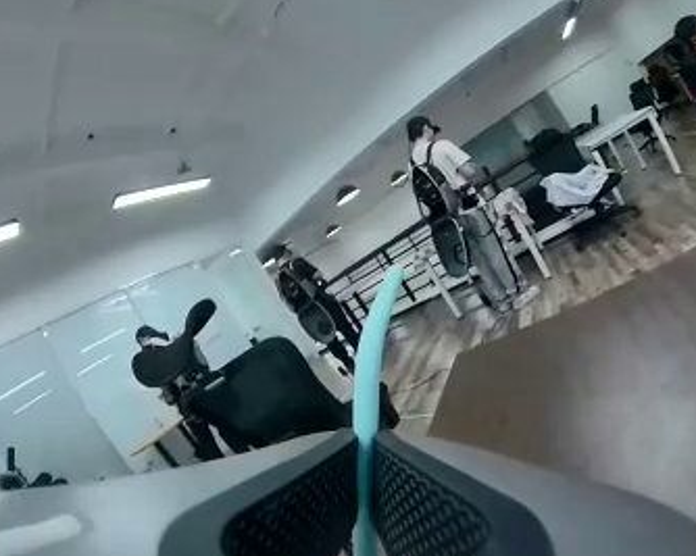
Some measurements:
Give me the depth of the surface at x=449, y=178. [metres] 2.107
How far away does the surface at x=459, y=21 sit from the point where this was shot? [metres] 2.644
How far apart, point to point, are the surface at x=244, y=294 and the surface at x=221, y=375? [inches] 156.3
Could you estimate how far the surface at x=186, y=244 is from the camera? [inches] 168.3
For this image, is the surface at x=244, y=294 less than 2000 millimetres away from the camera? No
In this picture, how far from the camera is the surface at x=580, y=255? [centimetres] 218.9
